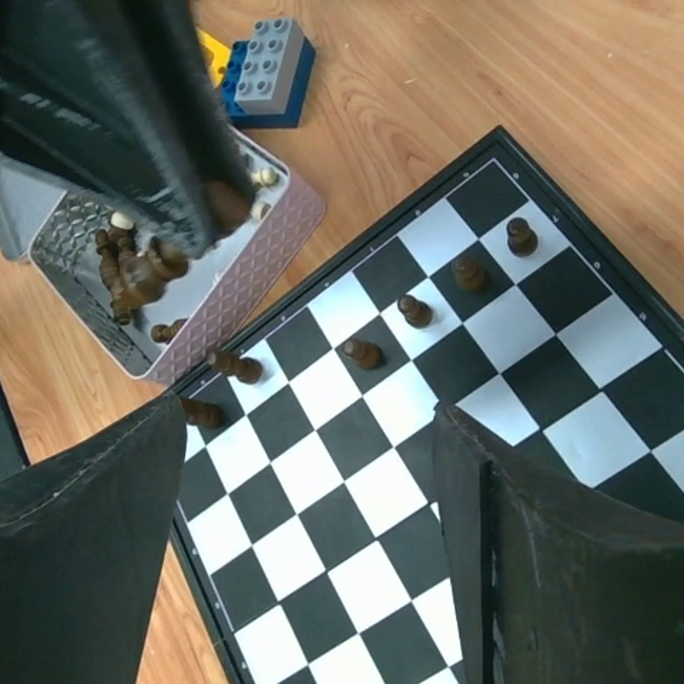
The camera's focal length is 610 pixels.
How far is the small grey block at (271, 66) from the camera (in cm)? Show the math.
Physical span ≈ 3.5 cm
Opposite edges: (245, 59), (295, 73)
Span in pixels = √((295 - 245)² + (73 - 59)²) = 52 px
Depth = focal length · physical span / span in pixels = 610 · 3.5 / 52 = 41.1 cm
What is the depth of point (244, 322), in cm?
42.9
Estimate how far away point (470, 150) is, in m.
0.364
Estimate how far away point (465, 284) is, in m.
0.338
